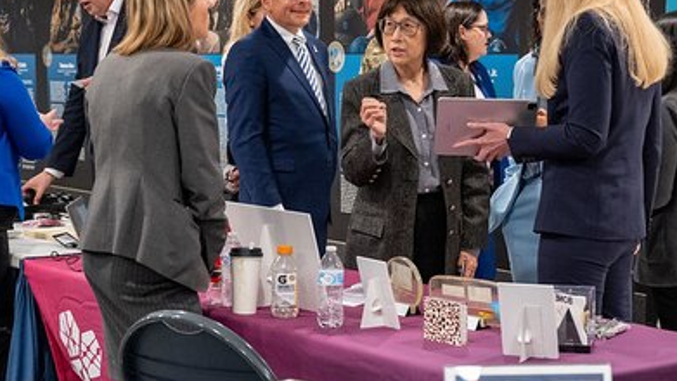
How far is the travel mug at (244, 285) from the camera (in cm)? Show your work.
Opposite edges: (246, 246), (246, 315)
Real size ≈ 15.9 cm
Apparent size = 315 - 246 = 69 px
Focal length ≈ 1270 px
Distance from the camera = focal length * real size / apparent size = 1270 * 15.9 / 69 = 292.7 cm
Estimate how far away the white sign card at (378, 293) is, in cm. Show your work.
Opposite edges: (376, 259), (380, 328)
Real size ≈ 14.4 cm
Apparent size = sqrt((380 - 376)^2 + (328 - 259)^2) = 69 px
Distance from the camera = focal length * real size / apparent size = 1270 * 14.4 / 69 = 265.0 cm
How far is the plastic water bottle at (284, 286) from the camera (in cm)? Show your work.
Opposite edges: (284, 244), (284, 318)
Real size ≈ 16.7 cm
Apparent size = 318 - 244 = 74 px
Distance from the camera = focal length * real size / apparent size = 1270 * 16.7 / 74 = 286.6 cm
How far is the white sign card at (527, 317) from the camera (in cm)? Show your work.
Opposite edges: (523, 283), (523, 361)
Real size ≈ 14.5 cm
Apparent size = 361 - 283 = 78 px
Distance from the camera = focal length * real size / apparent size = 1270 * 14.5 / 78 = 236.1 cm
